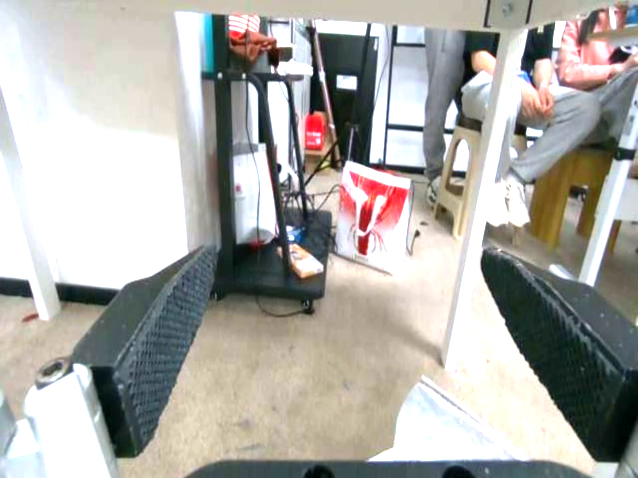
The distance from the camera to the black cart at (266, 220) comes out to 1.196 meters.
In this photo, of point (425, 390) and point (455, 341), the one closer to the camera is point (425, 390).
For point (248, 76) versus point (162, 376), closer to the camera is point (162, 376).
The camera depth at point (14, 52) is 0.848 meters.
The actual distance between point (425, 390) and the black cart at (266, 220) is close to 0.872 meters.
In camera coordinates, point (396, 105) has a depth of 2.627 meters.
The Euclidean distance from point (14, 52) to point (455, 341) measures 1.325 meters.
